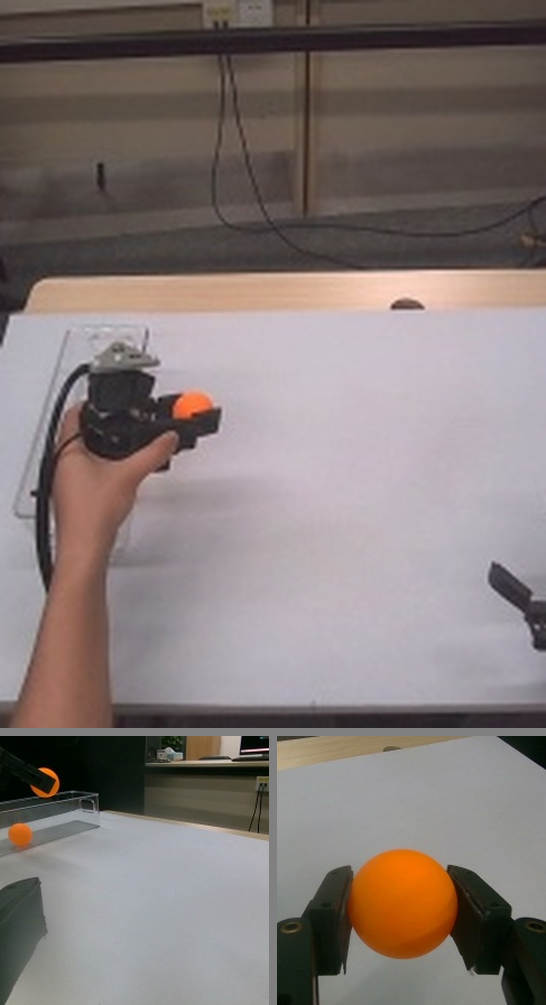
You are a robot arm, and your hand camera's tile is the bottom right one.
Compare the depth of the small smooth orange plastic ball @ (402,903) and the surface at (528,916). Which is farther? I'd go with the surface at (528,916).
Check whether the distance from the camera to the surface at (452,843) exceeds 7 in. yes
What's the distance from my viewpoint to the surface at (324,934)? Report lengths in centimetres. Looks like 6.9 cm.
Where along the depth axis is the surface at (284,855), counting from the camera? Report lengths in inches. The camera is 8.6 in from the surface at (284,855).
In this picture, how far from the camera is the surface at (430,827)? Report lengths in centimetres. Close to 30.6 cm.
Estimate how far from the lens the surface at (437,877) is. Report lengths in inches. Roughly 2.9 in from the viewpoint.
